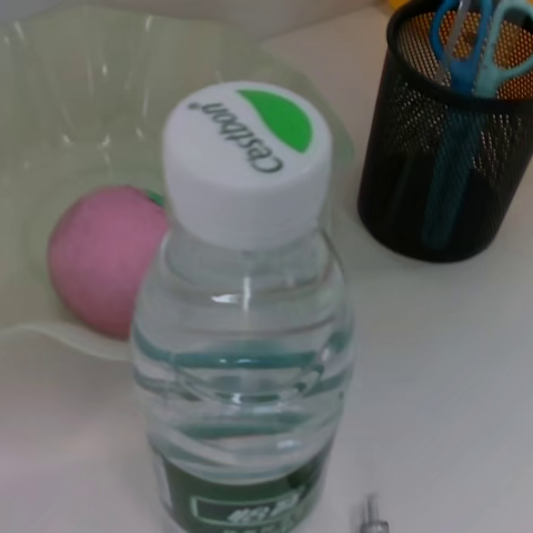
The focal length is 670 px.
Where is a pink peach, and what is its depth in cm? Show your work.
Pixel: (99, 273)
Edge pixels: (77, 317), (125, 185)
Size in the image = sqrt((125 - 77)^2 + (317 - 185)^2) = 140 px
Physical size: about 5.7 cm
Depth = focal length * physical size / size in the image = 670 * 5.7 / 140 = 27.3 cm
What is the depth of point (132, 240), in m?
0.27
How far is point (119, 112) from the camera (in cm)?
37.4
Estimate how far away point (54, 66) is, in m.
0.35
